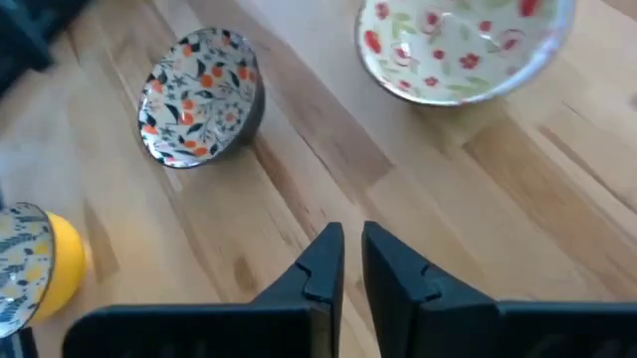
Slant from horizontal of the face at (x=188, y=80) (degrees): 47
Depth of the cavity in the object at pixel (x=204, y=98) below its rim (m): 0.040
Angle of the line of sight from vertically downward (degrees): 25
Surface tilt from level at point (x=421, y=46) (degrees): 24
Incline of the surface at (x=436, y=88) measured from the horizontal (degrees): 33
